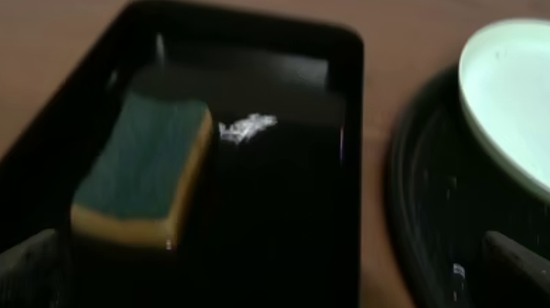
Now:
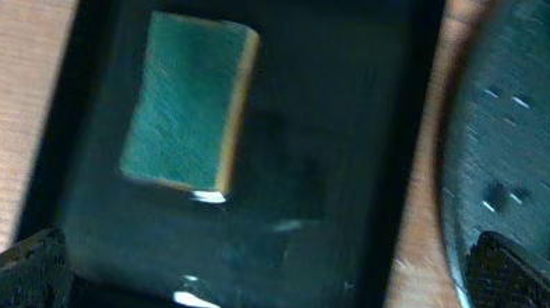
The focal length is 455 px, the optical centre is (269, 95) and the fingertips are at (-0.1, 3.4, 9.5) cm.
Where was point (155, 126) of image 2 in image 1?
[114, 170]
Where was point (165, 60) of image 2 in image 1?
[133, 124]
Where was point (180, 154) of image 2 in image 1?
[136, 188]
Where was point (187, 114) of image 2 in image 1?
[146, 163]
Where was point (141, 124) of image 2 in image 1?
[101, 168]
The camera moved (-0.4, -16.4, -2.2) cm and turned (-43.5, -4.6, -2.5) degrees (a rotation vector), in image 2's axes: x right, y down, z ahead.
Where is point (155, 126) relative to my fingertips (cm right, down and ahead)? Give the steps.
Match in image 1: (114, 170)
Lens distortion: small
Without the rotation = (114, 170) rotated by (43.5, 4.6, 2.5) degrees = (135, -219)
Shift in y = -219 − 126 = -345 px
Pixels from centre = -219 − 95 = -314 px
Depth = (focal length × move down − pixels from centre × move ahead) / shift = (455 × (-16.4) − (-314) × (-2.2)) / (-345) = (-7462 − 690.8) / (-345) = -8152.8 / (-345) = 23.6 cm
Right of the camera = (x − centre x) × depth / focal length = (155 − 269) × 23.6 / 455 = -5.9 cm
Down from the camera = (y − centre y) × depth / focal length = (126 − 95) × 23.6 / 455 = 1.6 cm
Offset = (right, down, depth) − fingertips = (-5.9, 1.6, 23.6) − (-0.1, 3.4, 9.5) = (-5.8, -1.8, 14.1) cm
Between the fingers? no
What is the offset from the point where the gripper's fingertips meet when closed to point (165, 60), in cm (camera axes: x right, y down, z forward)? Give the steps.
Match in image 1: (133, 124)
Lens distortion: small
Without the rotation = (133, 124) rotated by (43.5, 4.6, 2.5) degrees = (147, -288)
Shift in y = -288 − 60 = -348 px
Pixels from centre = -288 − 95 = -383 px
Depth = (focal length × move down − pixels from centre × move ahead) / shift = (455 × (-16.4) − (-383) × (-2.2)) / (-348) = (-7462 − 842.6) / (-348) = -8304.6 / (-348) = 23.9 cm
Right of the camera = (x − centre x) × depth / focal length = (165 − 269) × 23.9 / 455 = -5.5 cm
Down from the camera = (y − centre y) × depth / focal length = (60 − 95) × 23.9 / 455 = -1.8 cm
Offset = (right, down, depth) − fingertips = (-5.5, -1.8, 23.9) − (-0.1, 3.4, 9.5) = (-5.4, -5.2, 14.4) cm
Between the fingers? no
